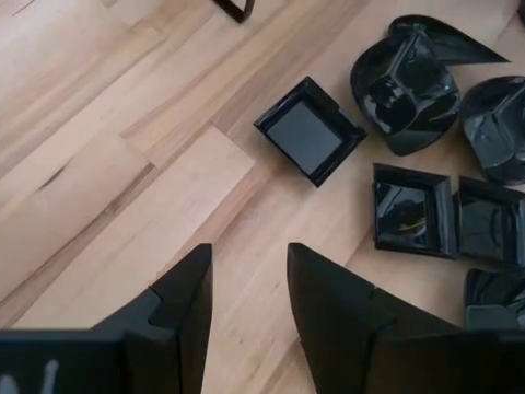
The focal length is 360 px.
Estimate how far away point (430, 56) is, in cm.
27.6
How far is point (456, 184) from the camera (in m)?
0.276
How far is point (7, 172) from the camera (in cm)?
22.1
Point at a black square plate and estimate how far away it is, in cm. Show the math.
Pixel: (306, 125)
Opposite edges: (281, 99), (342, 160)
Size in the image = sqrt((342 - 281)**2 + (160 - 99)**2) = 86 px
Physical size ~ 6.2 cm
Depth = focal length * physical size / size in the image = 360 * 6.2 / 86 = 26.0 cm
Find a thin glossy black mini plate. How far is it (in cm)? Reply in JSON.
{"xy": [493, 207], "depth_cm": 26.4}
